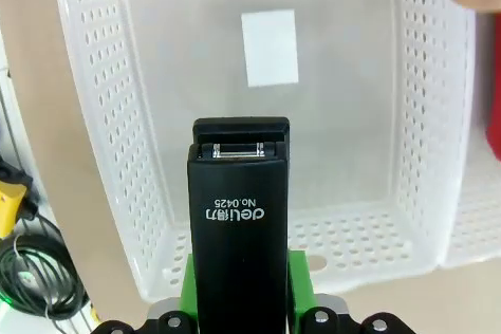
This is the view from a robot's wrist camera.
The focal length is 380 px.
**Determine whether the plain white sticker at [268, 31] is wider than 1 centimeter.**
yes

